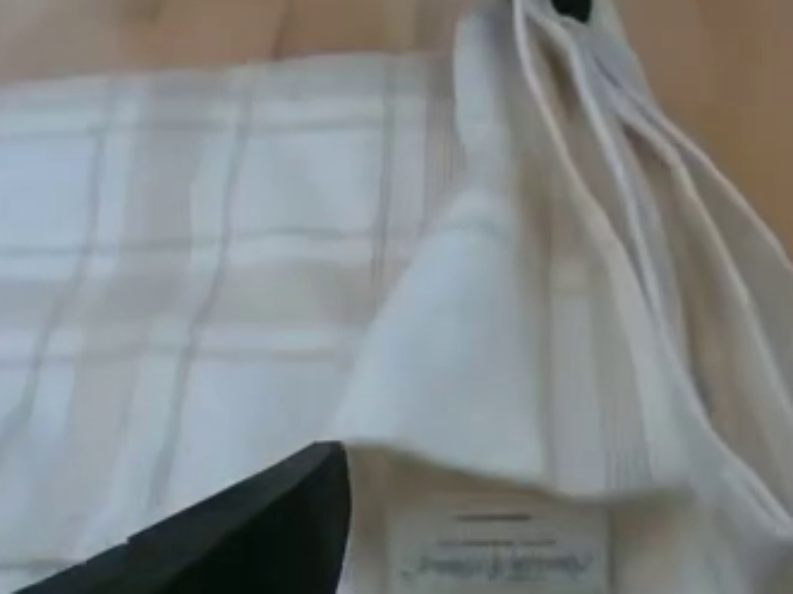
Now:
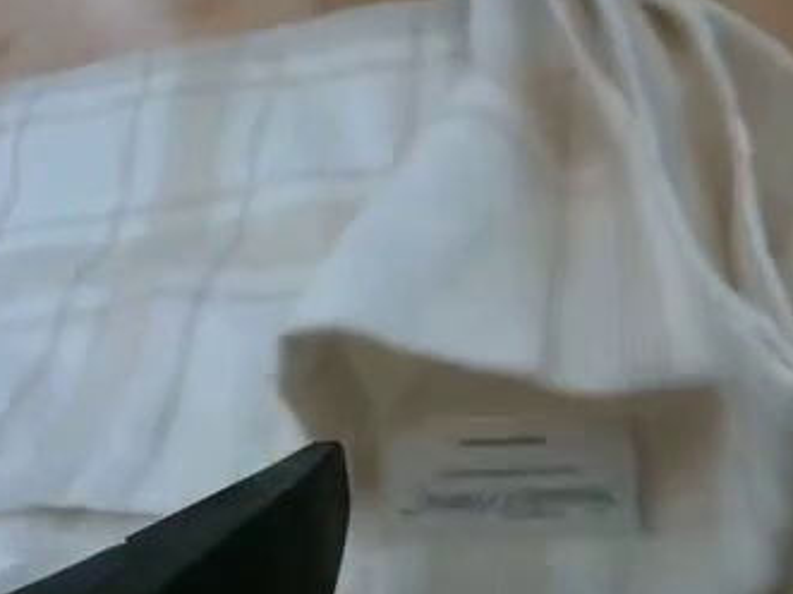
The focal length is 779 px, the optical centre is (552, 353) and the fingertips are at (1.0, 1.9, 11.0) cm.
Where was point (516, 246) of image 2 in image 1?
[515, 355]
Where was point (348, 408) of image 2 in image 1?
[361, 478]
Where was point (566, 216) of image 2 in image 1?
[550, 313]
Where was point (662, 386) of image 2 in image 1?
[644, 491]
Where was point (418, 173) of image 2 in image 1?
[429, 287]
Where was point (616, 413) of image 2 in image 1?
[599, 504]
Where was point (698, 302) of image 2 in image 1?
[680, 427]
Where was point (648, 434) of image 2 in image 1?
[619, 514]
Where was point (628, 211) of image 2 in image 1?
[606, 319]
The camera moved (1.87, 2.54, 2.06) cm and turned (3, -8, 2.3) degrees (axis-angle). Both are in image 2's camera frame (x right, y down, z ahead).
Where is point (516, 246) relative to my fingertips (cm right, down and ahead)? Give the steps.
Same point in image 1: (515, 355)
Lens distortion: small
With the camera's turn undone = (515, 355) rotated by (-3, 8, -2.3) degrees = (625, 395)
Shift in y = 395 − 246 = 149 px
Pixels from centre = 395 − 353 = 42 px
Depth = (focal length × move down − pixels from centre × move ahead) / shift = (779 × 2.54 − 42 × 2.06) / 149 = (1978.66 − 86.52) / 149 = 1892.14 / 149 = 12.7 cm
Right of the camera = (x − centre x) × depth / focal length = (516 − 552) × 12.7 / 779 = -0.6 cm
Down from the camera = (y − centre y) × depth / focal length = (246 − 353) × 12.7 / 779 = -1.7 cm
From the fingertips = (right, down, depth) − fingertips = (-0.6, -1.7, 12.7) − (1.0, 1.9, 11.0) = (-1.6, -3.6, 1.7) cm
Would the fingertips close on that exact spot? no
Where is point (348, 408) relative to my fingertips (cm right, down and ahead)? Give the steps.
Same point in image 1: (361, 478)
Lens distortion: small
With the camera's turn undone = (361, 478) rotated by (-3, 8, -2.3) degrees = (478, 522)
Shift in x = 478 − 348 = 130 px
Pixels from centre = 478 − 552 = -74 px
Depth = (focal length × move right − pixels from centre × move ahead) / shift = (779 × 1.87 − (-74) × 2.06) / 130 = (1456.73 − (-152.44)) / 130 = 1609.17 / 130 = 12.4 cm
Right of the camera = (x − centre x) × depth / focal length = (348 − 552) × 12.4 / 779 = -3.2 cm
Down from the camera = (y − centre y) × depth / focal length = (408 − 353) × 12.4 / 779 = 0.9 cm
From the fingertips = (right, down, depth) − fingertips = (-3.2, 0.9, 12.4) − (1.0, 1.9, 11.0) = (-4.2, -1.0, 1.4) cm
Would the fingertips close on that exact spot? no
